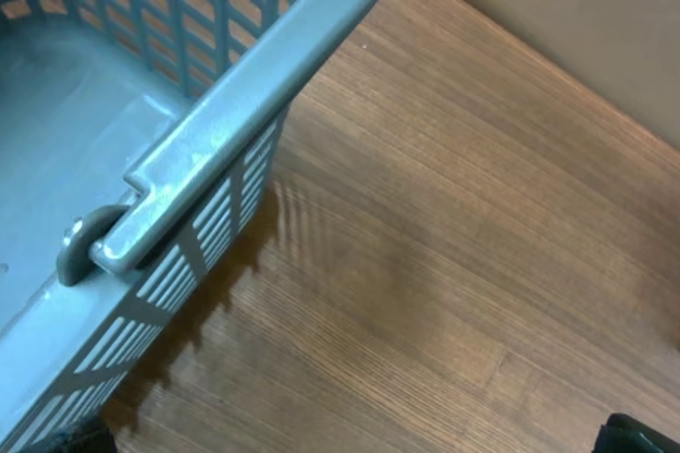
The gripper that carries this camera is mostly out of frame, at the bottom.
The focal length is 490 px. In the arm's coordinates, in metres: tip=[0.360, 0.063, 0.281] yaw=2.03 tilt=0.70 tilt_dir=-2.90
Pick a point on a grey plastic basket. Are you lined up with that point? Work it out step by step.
Grey plastic basket: pixel (39, 90)
Spot straight below the gripper: (288, 397)
Offset right in the image ≈ -0.197 m
Offset up in the image ≈ 0.224 m
Image right, in the arm's axes = (cos(yaw), sin(yaw)) = (cos(2.03), sin(2.03)) = (-0.443, 0.896)
Image up, in the arm's axes = (-sin(yaw), cos(yaw)) = (-0.896, -0.443)
Move = offset right × image right + offset up × image up = -0.197 × (-0.443, 0.896) + 0.224 × (-0.896, -0.443) = (-0.113, -0.276) m
Goal = tip + move = (0.360, 0.063) + (-0.113, -0.276) = (0.247, -0.213) m
Length of the move = √((-0.113)² + (-0.276)²) = 0.298 m
Lined up (within 0.02 m)? 0.298 ≥ 0.02, so no
